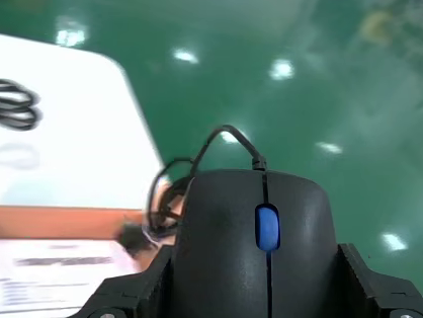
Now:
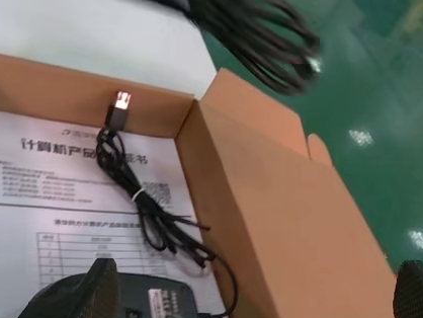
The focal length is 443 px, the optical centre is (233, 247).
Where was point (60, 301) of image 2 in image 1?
on the gripper
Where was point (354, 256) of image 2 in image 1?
hidden
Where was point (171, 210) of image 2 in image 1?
hidden
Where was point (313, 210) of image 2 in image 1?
hidden
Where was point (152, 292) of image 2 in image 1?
out of view
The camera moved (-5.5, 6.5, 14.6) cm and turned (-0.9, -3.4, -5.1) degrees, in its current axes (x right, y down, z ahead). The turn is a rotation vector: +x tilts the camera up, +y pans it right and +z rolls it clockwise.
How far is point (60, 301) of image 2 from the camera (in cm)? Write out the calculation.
Same point in image 1: it moves with the camera, so can't triangulate
Estimated depth: about 11.8 cm
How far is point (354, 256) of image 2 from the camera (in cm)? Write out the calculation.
Same point in image 1: hidden, so can't triangulate
Estimated depth: about 41.7 cm
